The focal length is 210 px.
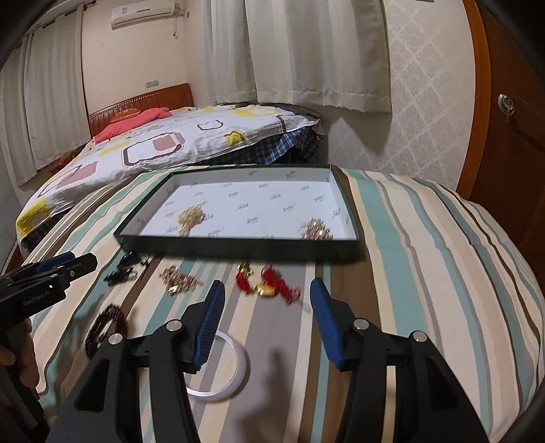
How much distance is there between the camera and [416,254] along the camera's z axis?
22.4 cm

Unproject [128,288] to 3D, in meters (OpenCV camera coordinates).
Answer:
(-0.172, 0.068, 0.213)

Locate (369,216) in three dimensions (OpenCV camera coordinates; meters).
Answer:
(0.160, -0.027, 0.294)

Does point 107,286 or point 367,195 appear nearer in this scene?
point 107,286

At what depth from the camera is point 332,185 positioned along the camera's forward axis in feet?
1.136

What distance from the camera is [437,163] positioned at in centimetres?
54.8

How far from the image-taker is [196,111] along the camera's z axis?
1.425m

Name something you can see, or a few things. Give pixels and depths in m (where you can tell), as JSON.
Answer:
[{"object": "clear bangle", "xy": [224, 366]}, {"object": "dark green box tray", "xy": [238, 244], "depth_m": 0.227}, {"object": "gold necklace", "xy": [191, 218]}]

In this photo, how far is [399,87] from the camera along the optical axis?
518 millimetres

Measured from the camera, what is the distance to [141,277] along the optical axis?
226 mm

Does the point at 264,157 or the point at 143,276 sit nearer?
the point at 143,276

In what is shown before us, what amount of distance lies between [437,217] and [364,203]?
0.491 ft

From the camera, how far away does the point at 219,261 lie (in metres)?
0.245

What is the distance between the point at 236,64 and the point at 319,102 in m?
0.682

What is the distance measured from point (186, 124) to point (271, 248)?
37.83 inches

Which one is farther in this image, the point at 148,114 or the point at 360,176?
the point at 148,114

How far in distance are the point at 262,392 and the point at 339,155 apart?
1031 mm

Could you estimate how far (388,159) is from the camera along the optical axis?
2.396 feet
